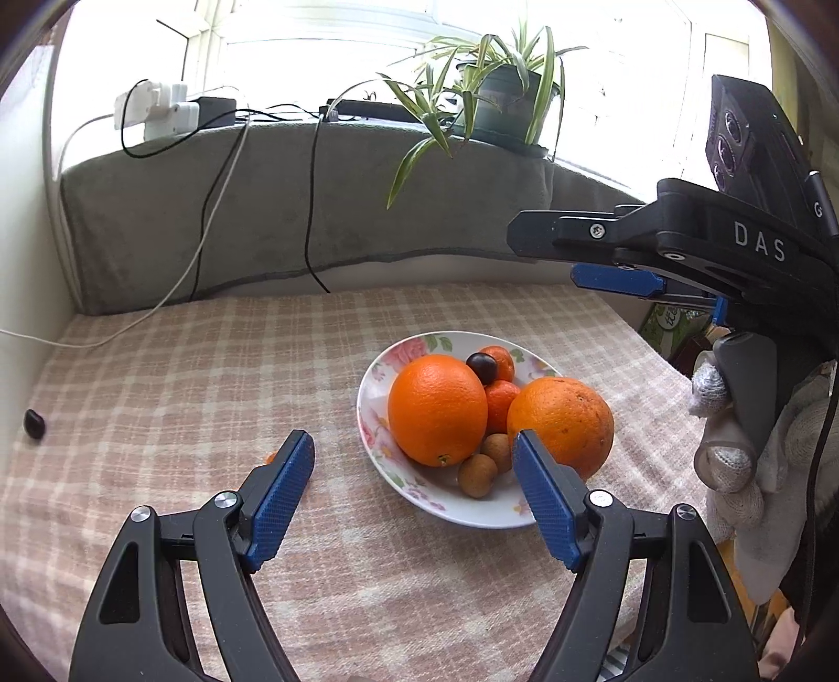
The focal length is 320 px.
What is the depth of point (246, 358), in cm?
26.6
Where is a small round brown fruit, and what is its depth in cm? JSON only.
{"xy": [476, 475], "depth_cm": 18.1}
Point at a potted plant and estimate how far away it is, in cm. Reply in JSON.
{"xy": [505, 86], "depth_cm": 28.8}
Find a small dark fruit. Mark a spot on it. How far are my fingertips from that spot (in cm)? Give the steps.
Where the fingertips would meet: pixel (412, 433), depth ~ 13.1 cm
Small dark fruit: pixel (482, 363), depth ~ 22.8 cm
Forward = object depth - fingertip depth = 22.8 - 13.1 = 9.7 cm
Right of the fingertips ~ 5.0 cm
Down from the fingertips ~ -2.5 cm
Straight-line distance = sqrt(forward**2 + right**2 + down**2) = sqrt(9.7**2 + 5.0**2 + (-2.5)**2) = 11.2 cm
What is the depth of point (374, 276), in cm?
39.5
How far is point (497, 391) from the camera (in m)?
0.222
